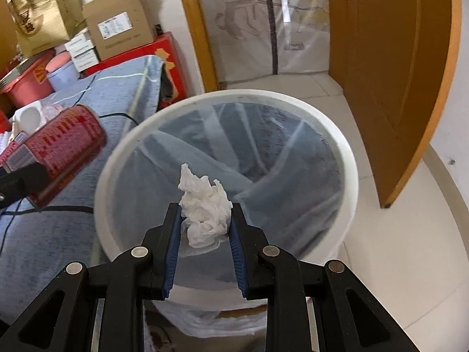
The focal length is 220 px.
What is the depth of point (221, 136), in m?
0.30
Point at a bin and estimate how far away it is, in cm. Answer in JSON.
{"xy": [351, 166], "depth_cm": 14.7}
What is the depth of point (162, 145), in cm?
27.7
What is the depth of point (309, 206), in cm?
20.5
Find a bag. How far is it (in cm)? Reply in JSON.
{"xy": [293, 166], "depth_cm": 25.7}
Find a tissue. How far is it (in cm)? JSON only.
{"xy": [204, 212], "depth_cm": 10.7}
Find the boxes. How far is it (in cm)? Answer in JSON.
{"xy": [119, 24], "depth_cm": 69.8}
